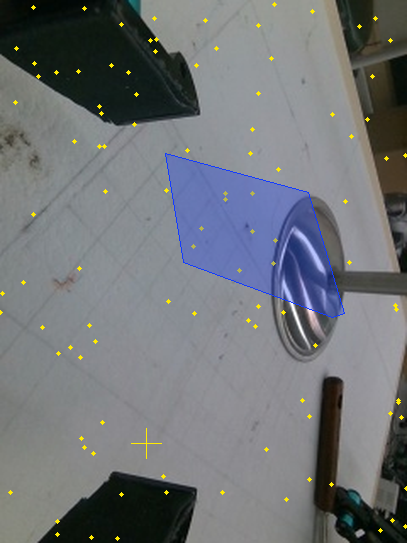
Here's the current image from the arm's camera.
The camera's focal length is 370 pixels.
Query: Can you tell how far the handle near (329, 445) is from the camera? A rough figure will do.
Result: 15 in
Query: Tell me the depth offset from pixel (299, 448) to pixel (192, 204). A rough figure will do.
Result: -5 in
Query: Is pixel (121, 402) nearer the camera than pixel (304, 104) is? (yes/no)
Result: yes
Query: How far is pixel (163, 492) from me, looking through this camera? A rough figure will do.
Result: 4 in
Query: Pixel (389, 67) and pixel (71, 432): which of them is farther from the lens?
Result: pixel (389, 67)
